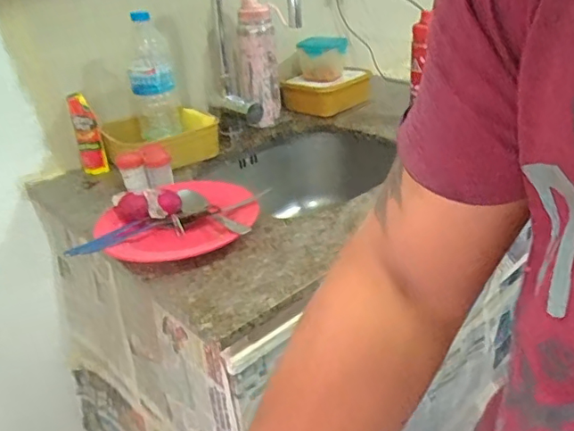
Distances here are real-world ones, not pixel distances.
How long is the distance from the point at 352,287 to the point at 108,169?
0.76 m

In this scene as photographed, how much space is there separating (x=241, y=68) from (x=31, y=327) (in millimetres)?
698

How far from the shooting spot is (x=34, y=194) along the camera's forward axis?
0.93 metres

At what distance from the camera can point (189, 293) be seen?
633 millimetres

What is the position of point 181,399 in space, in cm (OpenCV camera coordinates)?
(-15.0, 26.2, 76.7)

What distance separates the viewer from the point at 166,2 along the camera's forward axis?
41.77 inches

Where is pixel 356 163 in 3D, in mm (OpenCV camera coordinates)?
(141, -105, 1051)

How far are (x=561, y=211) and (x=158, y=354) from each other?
2.165 ft

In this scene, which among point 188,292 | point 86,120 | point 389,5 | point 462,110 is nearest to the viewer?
point 462,110

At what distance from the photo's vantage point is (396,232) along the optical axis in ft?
1.04

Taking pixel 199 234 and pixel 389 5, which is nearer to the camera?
pixel 199 234

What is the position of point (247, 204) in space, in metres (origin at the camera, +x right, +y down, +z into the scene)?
(-0.056, -0.016, 0.755)

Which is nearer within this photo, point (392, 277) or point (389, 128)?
point (392, 277)

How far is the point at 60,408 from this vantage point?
47.76 inches

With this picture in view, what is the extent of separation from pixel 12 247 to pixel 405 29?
4.453 feet

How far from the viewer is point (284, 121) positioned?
114.4 cm

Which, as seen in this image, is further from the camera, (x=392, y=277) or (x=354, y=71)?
(x=354, y=71)

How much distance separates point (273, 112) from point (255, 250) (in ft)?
1.66

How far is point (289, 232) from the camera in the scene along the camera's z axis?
0.72 meters

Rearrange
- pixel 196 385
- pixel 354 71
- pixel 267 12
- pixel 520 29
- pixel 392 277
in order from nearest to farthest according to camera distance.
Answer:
pixel 520 29 < pixel 392 277 < pixel 196 385 < pixel 267 12 < pixel 354 71

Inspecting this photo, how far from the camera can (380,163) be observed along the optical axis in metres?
1.07

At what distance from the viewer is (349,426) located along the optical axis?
1.050 feet

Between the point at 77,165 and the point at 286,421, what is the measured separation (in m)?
0.83
